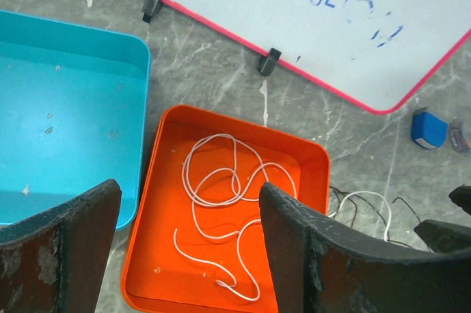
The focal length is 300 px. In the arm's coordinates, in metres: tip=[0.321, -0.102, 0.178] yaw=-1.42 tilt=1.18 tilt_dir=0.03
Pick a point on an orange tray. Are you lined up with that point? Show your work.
Orange tray: pixel (168, 282)
Spot straight below the gripper: (149, 209)
Error right in the picture ≈ 0.024 m
Error up in the picture ≈ -0.071 m
Picture right, in the arm's axes = (cos(yaw), sin(yaw)) = (cos(-1.42), sin(-1.42)) = (0.150, -0.989)
Picture up, in the arm's axes = (-sin(yaw), cos(yaw)) = (0.989, 0.150)
Move = error right · picture right + error up · picture up = 0.024 · (0.150, -0.989) + (-0.071) · (0.989, 0.150) = (-0.067, -0.034) m
Goal = tip + move = (0.321, -0.102) + (-0.067, -0.034) = (0.254, -0.136) m
Length of the move = √((-0.067)² + (-0.034)²) = 0.075 m
Lined up (within 0.02 m)? 0.075 ≥ 0.02, so no
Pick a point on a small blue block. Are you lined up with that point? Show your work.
Small blue block: pixel (428, 127)
Spot straight below the gripper: (149, 209)
Error right in the picture ≈ 0.383 m
Error up in the picture ≈ 0.124 m
Picture right, in the arm's axes = (cos(yaw), sin(yaw)) = (cos(-1.42), sin(-1.42)) = (0.150, -0.989)
Picture up, in the arm's axes = (-sin(yaw), cos(yaw)) = (0.989, 0.150)
Move = error right · picture right + error up · picture up = 0.383 · (0.150, -0.989) + 0.124 · (0.989, 0.150) = (0.180, -0.360) m
Goal = tip + move = (0.321, -0.102) + (0.180, -0.360) = (0.501, -0.462) m
Length of the move = √(0.180² + (-0.360)²) = 0.402 m
Lined up (within 0.02 m)? 0.402 ≥ 0.02, so no
